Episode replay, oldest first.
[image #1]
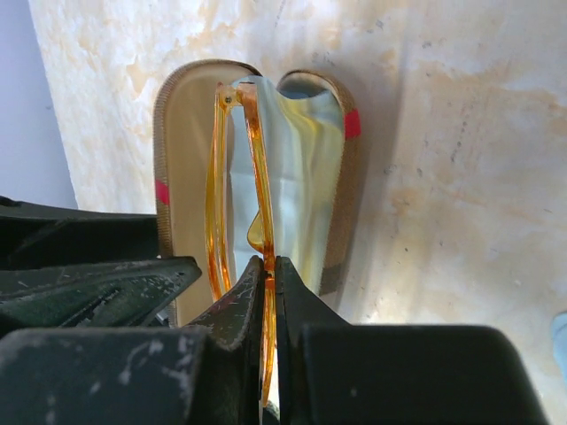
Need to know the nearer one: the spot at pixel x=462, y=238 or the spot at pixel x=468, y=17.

the spot at pixel x=468, y=17

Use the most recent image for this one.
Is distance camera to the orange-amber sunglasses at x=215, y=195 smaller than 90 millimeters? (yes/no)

no

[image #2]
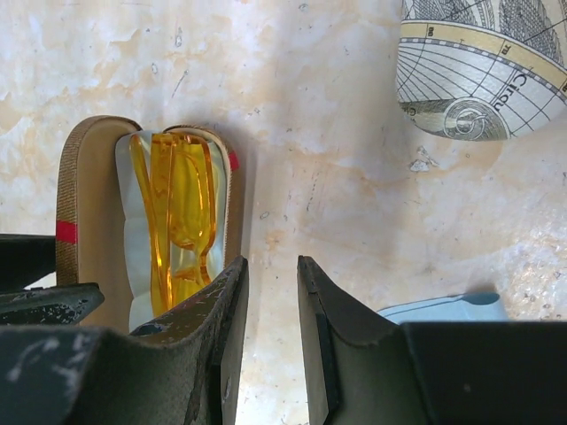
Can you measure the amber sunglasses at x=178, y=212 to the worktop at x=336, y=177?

84 millimeters

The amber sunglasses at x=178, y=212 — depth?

183 millimeters

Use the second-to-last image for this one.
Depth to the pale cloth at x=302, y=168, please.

151 millimeters

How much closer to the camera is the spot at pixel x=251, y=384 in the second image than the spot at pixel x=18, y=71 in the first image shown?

310 millimeters

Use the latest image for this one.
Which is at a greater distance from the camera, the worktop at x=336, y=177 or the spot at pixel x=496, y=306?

the worktop at x=336, y=177

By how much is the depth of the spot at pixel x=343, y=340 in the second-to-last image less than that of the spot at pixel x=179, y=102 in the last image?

177 millimeters

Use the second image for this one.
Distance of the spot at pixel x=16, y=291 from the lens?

137 millimeters

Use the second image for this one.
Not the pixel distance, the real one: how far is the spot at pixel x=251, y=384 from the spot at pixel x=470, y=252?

155 millimeters

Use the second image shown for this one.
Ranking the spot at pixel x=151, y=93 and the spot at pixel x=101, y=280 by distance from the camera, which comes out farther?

the spot at pixel x=151, y=93

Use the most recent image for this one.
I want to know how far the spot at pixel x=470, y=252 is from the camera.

157 millimeters

